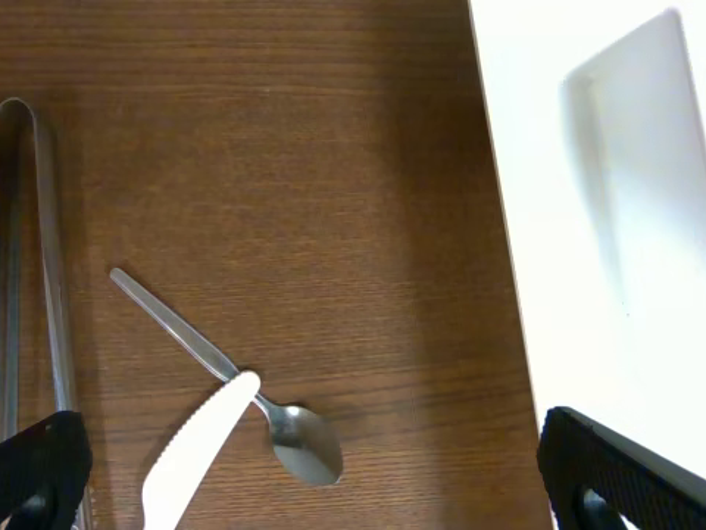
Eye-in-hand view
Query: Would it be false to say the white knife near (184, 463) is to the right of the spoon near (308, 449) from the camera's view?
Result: yes
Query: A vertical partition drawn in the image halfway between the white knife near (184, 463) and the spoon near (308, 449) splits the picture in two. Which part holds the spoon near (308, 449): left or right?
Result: right
